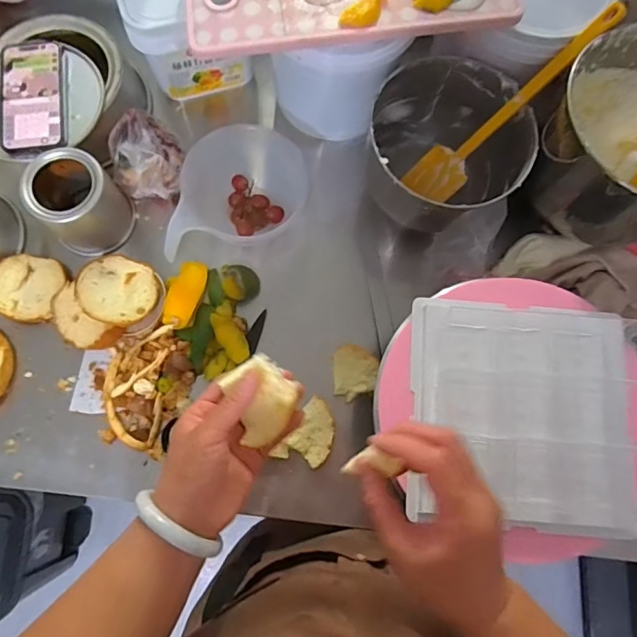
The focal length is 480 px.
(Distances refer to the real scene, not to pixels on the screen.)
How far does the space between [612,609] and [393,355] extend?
3.270 ft

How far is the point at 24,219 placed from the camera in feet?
2.20

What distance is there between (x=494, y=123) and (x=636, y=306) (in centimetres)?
30.8

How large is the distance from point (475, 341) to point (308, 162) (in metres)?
0.43

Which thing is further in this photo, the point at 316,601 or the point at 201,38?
the point at 201,38

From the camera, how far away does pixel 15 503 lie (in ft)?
3.08

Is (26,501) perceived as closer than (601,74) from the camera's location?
No

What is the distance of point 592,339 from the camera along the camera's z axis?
50.1 centimetres

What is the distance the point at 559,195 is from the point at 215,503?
21.28 inches

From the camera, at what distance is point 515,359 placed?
497 millimetres

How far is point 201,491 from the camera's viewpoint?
35.2 centimetres

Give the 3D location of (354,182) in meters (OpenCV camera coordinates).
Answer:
(0.058, -0.217, 0.767)

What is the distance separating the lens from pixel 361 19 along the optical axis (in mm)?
510

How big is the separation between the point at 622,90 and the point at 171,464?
0.67 metres

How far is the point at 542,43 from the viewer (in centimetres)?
55.6

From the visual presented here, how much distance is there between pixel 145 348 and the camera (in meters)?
0.62

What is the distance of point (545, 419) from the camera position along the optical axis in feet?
1.55

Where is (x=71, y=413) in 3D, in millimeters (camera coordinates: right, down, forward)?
(-313, 120, 608)

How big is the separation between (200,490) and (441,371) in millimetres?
266

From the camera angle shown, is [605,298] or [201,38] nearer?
[201,38]

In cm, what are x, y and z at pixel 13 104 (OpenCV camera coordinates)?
(-38.8, -27.2, 61.3)

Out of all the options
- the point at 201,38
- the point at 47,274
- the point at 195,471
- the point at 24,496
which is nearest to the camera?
the point at 195,471

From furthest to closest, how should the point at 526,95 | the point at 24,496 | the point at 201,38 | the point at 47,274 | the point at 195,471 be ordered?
the point at 24,496 > the point at 47,274 > the point at 526,95 > the point at 201,38 > the point at 195,471
